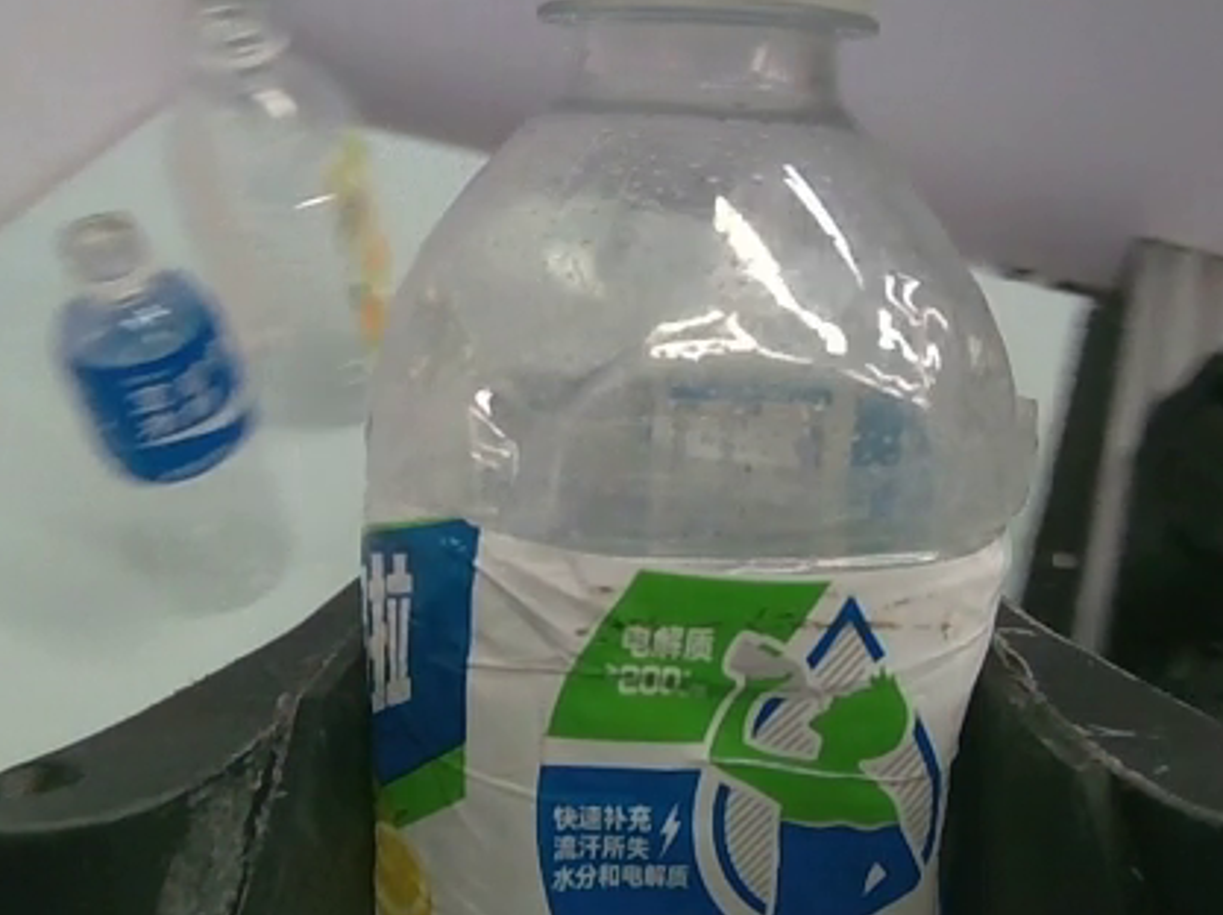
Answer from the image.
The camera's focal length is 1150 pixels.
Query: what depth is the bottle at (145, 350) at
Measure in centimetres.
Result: ~44.6 centimetres
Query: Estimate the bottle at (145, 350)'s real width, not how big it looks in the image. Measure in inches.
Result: ~2.5 inches
